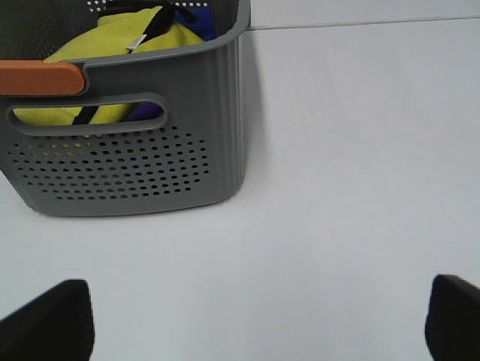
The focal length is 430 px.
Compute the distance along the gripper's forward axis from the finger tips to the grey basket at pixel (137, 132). 23.5 cm
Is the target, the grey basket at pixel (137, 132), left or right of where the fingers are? left
